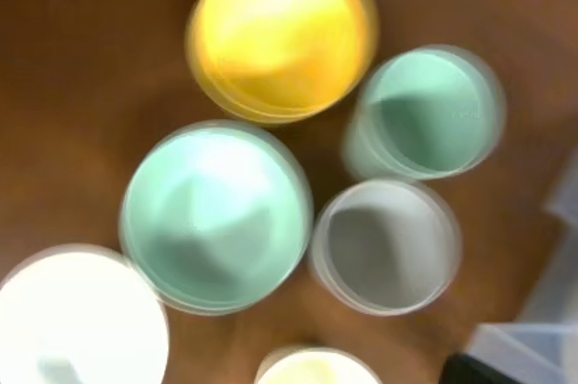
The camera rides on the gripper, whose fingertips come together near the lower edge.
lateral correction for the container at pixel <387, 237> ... right
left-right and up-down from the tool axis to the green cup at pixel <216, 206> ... left: 0.7 cm; down: 7.0 cm
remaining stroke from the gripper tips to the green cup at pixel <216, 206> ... 24.1 cm
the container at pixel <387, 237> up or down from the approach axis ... down
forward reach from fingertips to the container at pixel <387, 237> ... 19.5 cm
